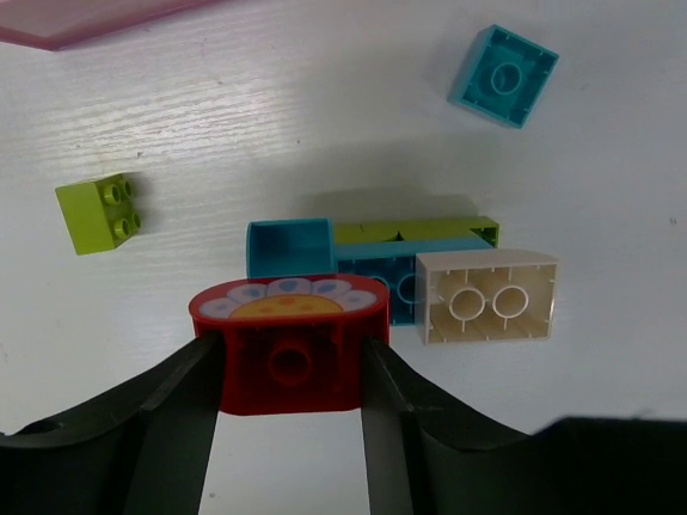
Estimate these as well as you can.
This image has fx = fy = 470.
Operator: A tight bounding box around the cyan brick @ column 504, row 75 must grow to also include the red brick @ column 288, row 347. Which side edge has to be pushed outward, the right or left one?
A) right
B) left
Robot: B) left
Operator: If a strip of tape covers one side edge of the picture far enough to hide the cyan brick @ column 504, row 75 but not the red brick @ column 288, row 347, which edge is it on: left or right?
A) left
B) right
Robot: B) right
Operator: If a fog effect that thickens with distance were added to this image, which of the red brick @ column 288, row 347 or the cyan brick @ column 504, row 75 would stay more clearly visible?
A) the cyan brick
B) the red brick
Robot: B) the red brick
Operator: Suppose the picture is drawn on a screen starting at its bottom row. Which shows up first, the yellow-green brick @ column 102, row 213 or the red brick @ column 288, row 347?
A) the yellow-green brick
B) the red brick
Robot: B) the red brick
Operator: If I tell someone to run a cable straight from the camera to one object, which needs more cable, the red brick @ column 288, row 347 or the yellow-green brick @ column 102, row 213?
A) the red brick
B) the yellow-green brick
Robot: B) the yellow-green brick
